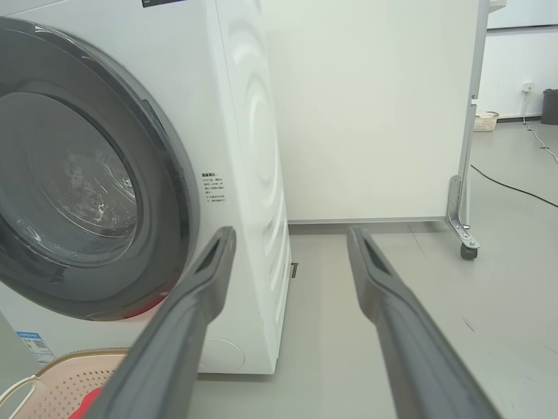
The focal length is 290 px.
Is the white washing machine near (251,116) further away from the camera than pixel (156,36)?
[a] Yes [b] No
[a]
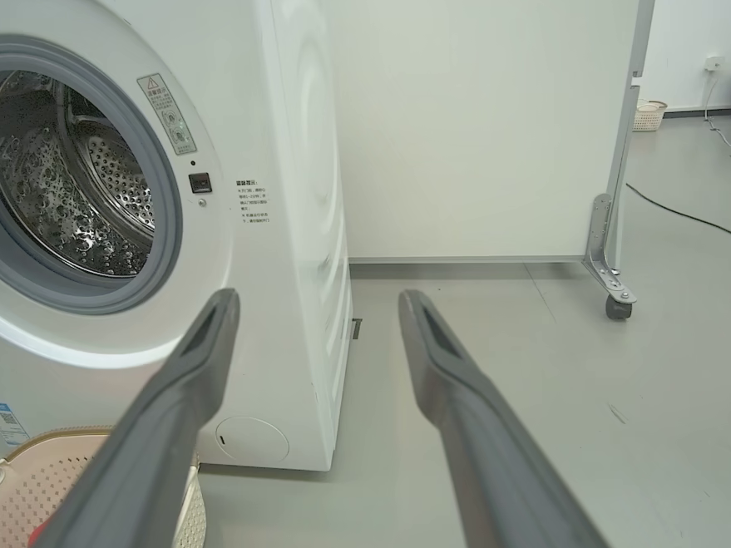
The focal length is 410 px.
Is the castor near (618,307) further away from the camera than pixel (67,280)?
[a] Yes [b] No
[a]
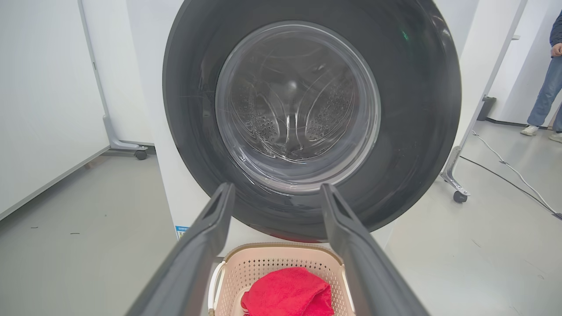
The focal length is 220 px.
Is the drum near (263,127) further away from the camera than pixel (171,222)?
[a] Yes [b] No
[b]
